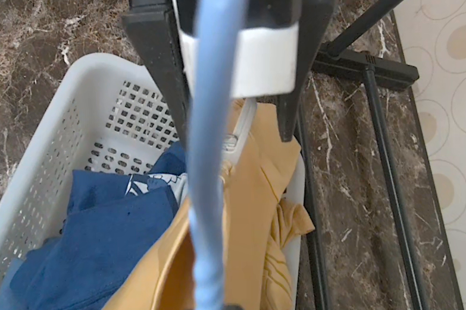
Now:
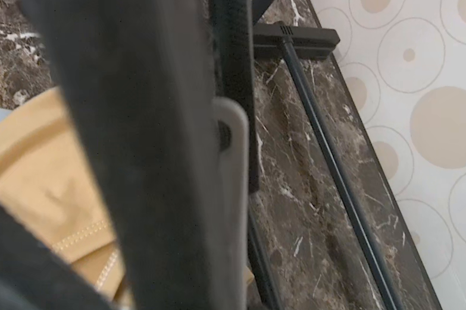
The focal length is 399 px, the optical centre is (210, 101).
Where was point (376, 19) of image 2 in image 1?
[457, 65]
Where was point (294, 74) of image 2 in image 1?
[371, 98]
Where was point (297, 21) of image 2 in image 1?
[382, 53]
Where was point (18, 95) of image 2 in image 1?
hidden
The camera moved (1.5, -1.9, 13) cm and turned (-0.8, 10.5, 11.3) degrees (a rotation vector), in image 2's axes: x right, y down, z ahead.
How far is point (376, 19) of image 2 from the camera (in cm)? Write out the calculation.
Same point in image 1: (457, 65)
Lens distortion: small, but non-square pixels can throw off triangulation
Depth by eye ≈ 63.9 cm
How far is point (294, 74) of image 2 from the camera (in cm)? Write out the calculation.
Same point in image 1: (371, 98)
Lens distortion: small
With the camera's turn undone = (371, 98) rotated by (0.8, -10.5, -11.3) degrees = (288, 70)
Shift in x = 288 − 294 = -6 px, too small to triangulate
Depth by eye ≈ 55.4 cm
